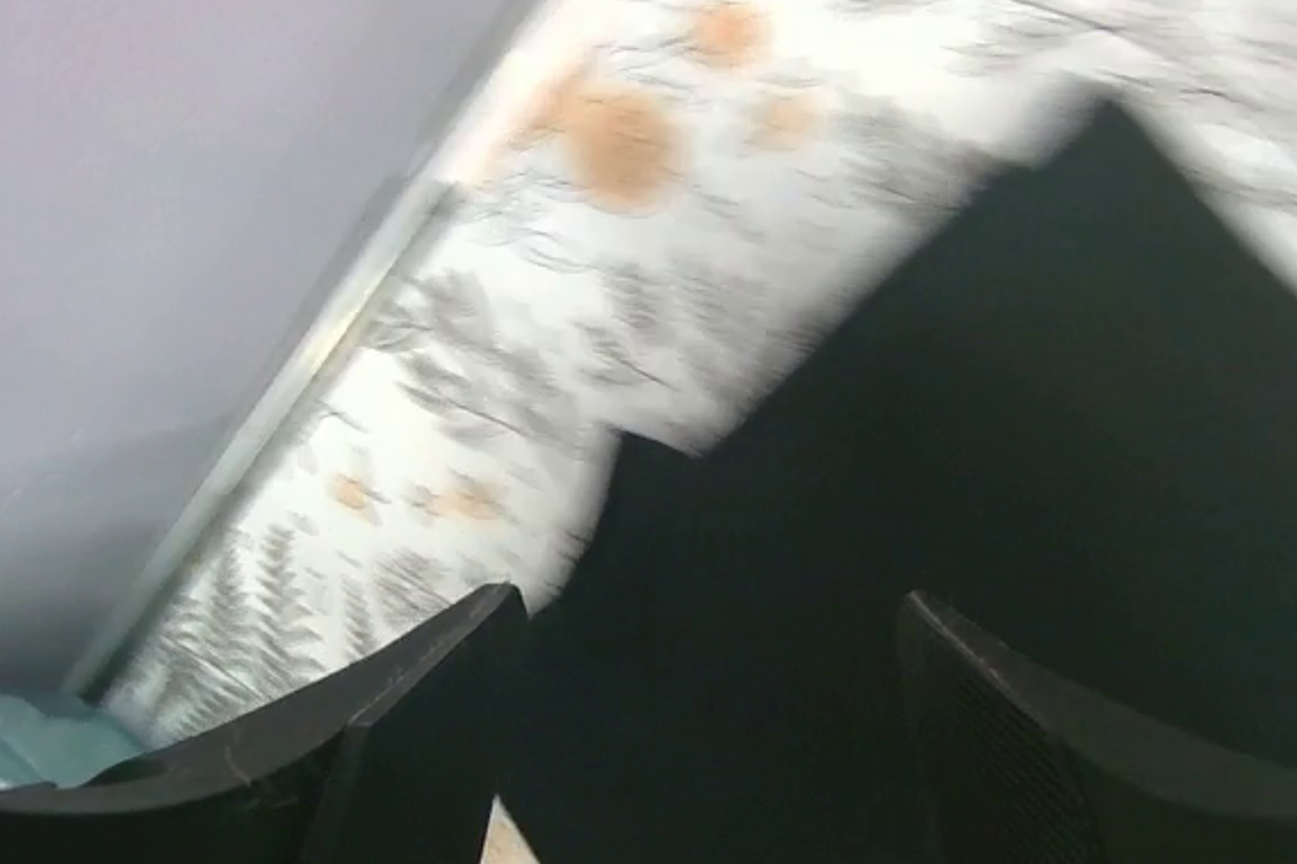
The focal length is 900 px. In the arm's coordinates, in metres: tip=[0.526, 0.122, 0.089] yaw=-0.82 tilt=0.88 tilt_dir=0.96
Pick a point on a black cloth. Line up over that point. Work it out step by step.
Black cloth: at (1081, 427)
Going straight down, the gripper lands at: (780, 571)
Error right in the picture ≈ 0.067 m
Error up in the picture ≈ 0.034 m
Picture right, in the arm's axes = (cos(yaw), sin(yaw)) = (cos(-0.82), sin(-0.82)) = (0.682, -0.731)
Picture up, in the arm's axes = (-sin(yaw), cos(yaw)) = (0.731, 0.682)
Move = error right × picture right + error up × picture up = 0.067 × (0.682, -0.731) + 0.034 × (0.731, 0.682) = (0.071, -0.026) m
New position = tip + move = (0.526, 0.122) + (0.071, -0.026) = (0.597, 0.096) m
Distance to move = √(0.071² + (-0.026)²) = 0.076 m
Already lined up (within 0.02 m)? 0.076 ≥ 0.02, so no
